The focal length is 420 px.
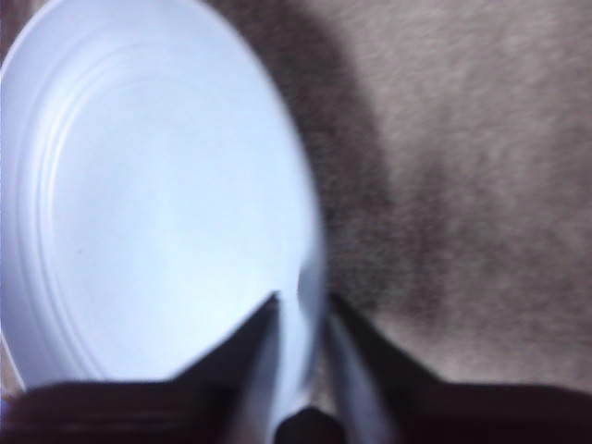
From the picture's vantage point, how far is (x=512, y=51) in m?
0.11

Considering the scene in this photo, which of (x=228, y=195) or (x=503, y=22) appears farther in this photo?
(x=228, y=195)

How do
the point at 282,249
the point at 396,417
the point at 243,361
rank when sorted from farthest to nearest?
the point at 282,249 > the point at 243,361 > the point at 396,417

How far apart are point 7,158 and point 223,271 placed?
0.467 feet

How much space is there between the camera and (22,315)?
0.22m

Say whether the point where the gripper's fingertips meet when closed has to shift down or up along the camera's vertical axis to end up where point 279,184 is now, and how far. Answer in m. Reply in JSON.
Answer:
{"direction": "up", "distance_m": 0.042}

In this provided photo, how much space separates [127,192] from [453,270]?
13.6 cm

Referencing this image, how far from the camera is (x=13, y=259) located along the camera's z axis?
220 millimetres

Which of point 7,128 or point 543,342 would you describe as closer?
point 543,342

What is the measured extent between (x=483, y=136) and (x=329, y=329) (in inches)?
2.65

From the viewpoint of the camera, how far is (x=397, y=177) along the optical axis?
0.421ft

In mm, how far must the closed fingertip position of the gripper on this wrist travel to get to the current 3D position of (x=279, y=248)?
33

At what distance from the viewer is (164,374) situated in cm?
18.1

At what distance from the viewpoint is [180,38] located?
15.8 cm

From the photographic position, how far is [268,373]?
100 mm

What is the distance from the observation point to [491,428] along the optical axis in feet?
0.17

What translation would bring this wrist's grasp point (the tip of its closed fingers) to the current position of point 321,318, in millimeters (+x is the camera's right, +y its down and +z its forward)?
(5, 4, 18)

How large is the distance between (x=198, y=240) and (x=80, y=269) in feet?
0.26

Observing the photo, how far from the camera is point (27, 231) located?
0.711 feet

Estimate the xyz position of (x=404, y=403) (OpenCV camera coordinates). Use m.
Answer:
(0.015, 0.026, 0.060)

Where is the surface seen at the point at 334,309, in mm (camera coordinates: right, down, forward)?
(8, 24, 114)

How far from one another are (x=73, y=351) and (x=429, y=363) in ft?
0.57

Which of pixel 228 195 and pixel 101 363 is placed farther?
pixel 101 363

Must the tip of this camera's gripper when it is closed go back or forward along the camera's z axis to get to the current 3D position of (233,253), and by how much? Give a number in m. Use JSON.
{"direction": "forward", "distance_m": 0.034}

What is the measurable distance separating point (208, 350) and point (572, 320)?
126 millimetres

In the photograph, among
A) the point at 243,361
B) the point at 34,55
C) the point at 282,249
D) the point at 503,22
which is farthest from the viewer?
the point at 34,55

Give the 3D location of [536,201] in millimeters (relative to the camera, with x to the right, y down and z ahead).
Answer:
(61, -5, 110)
